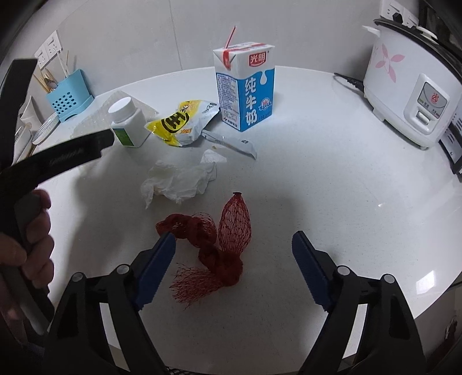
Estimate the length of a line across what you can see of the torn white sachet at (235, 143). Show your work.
Real size ≈ 7.2 cm
Edge pixels: (201, 130), (256, 152)
Size in pixels = √((256 - 201)² + (152 - 130)²) = 59 px
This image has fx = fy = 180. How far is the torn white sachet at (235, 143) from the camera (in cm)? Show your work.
Distance = focal length · real size / size in pixels = 180 · 7.2 / 59 = 22.0 cm
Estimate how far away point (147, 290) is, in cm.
6.5
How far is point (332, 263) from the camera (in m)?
0.071
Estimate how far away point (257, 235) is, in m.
0.154
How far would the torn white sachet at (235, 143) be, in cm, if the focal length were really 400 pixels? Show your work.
Distance = focal length · real size / size in pixels = 400 · 7.2 / 59 = 48.8 cm
